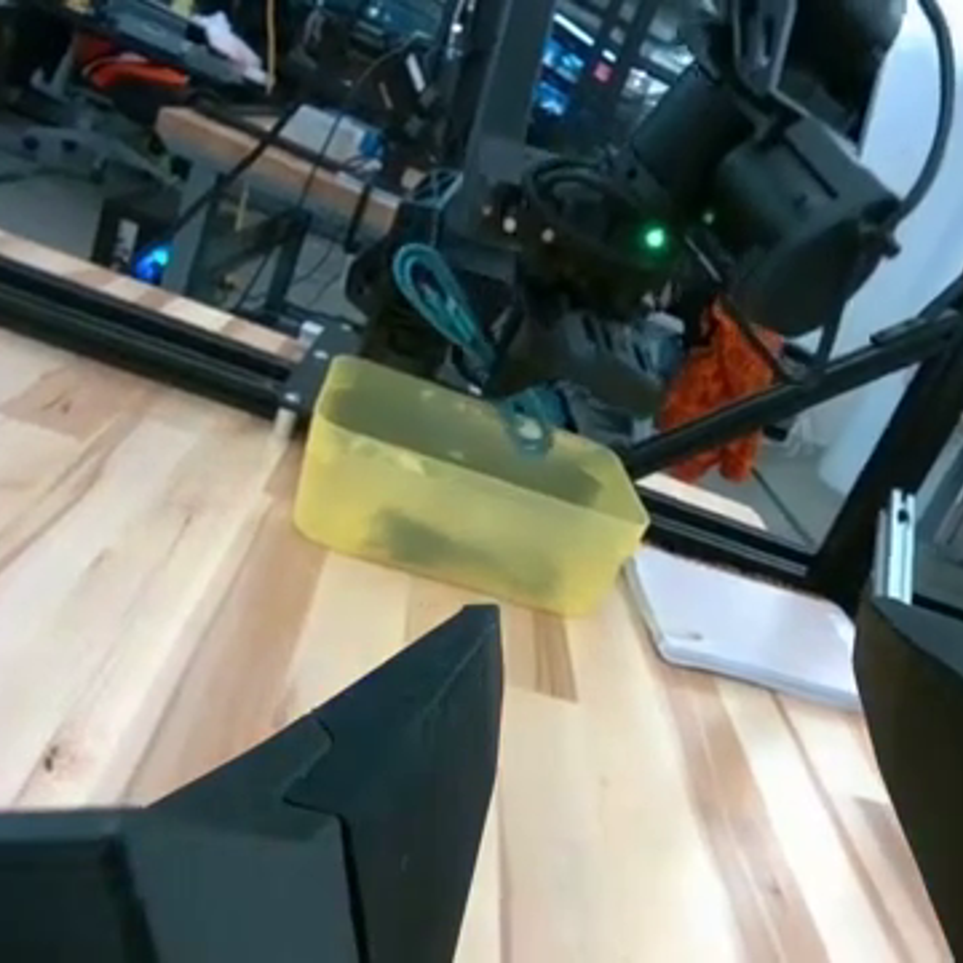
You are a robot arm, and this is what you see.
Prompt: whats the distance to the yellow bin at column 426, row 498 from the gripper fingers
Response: About 33.7 centimeters from the yellow bin at column 426, row 498.

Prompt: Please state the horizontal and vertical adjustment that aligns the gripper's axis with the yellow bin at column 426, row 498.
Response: Move 9.8 centimeters to the left and 9.6 centimeters down.

